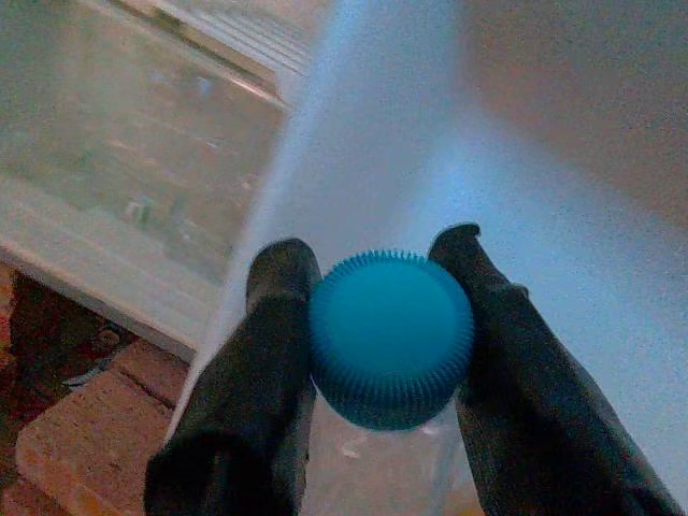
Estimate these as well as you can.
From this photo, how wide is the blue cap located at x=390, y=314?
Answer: 26 mm
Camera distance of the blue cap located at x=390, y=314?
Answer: 74 mm
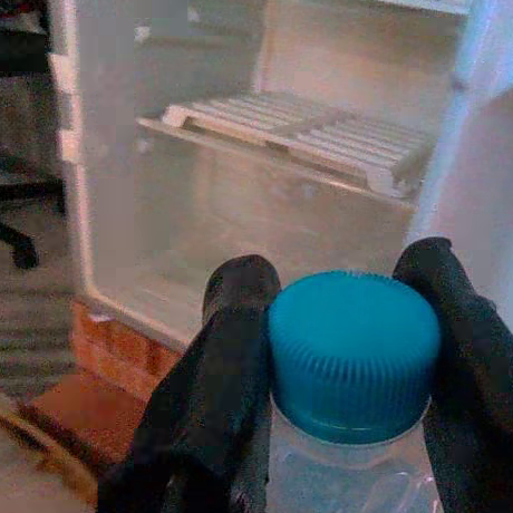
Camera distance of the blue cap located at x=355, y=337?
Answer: 70 mm
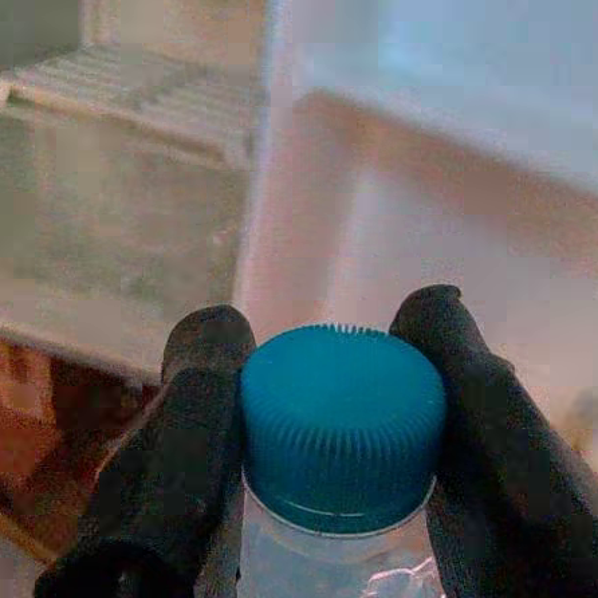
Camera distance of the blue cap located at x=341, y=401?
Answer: 72 mm
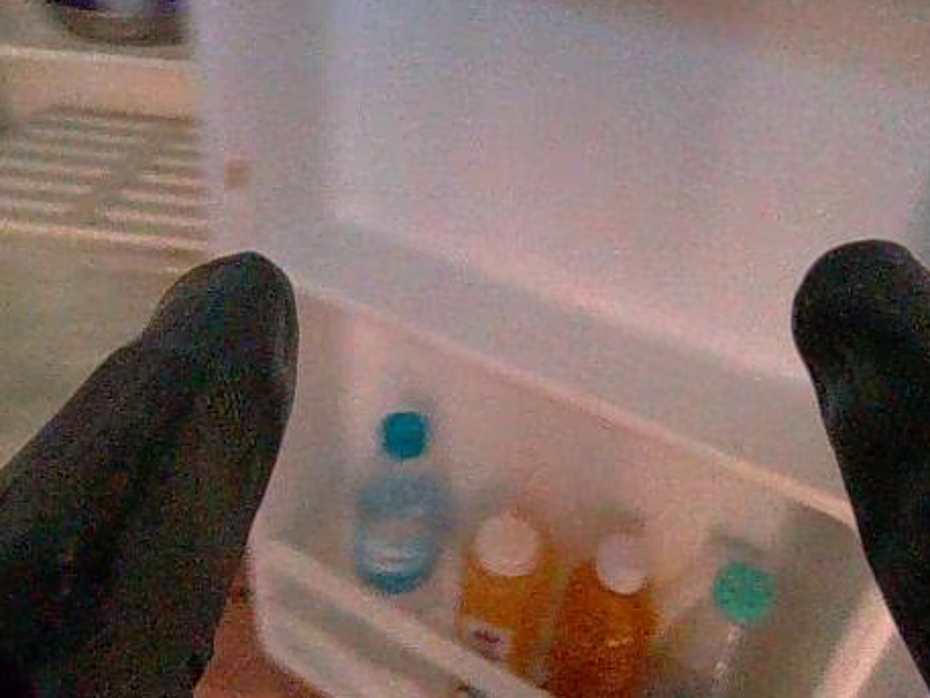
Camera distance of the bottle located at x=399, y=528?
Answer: 508 mm
